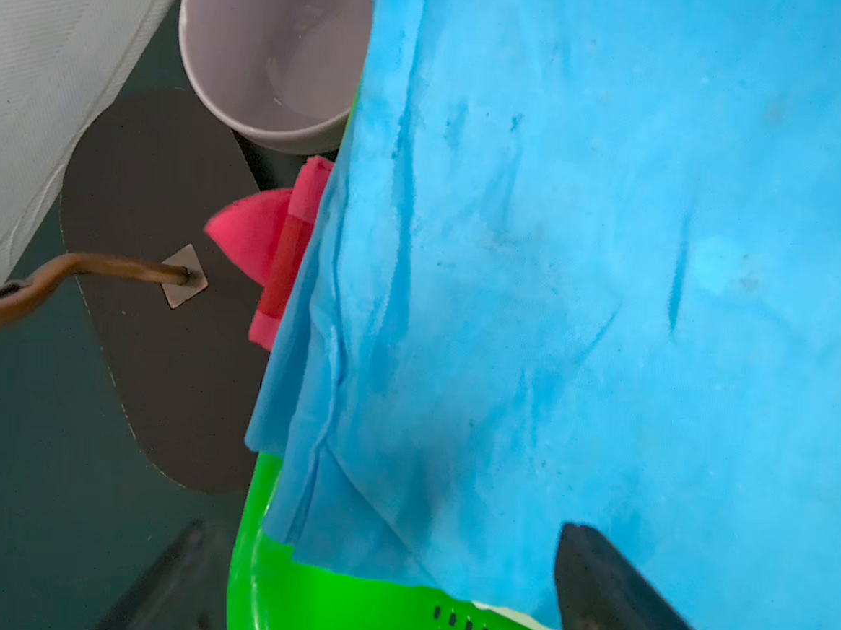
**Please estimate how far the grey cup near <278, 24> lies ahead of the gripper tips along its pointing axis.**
Around 23.8 cm forward.

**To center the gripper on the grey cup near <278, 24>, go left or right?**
I'm going with left.

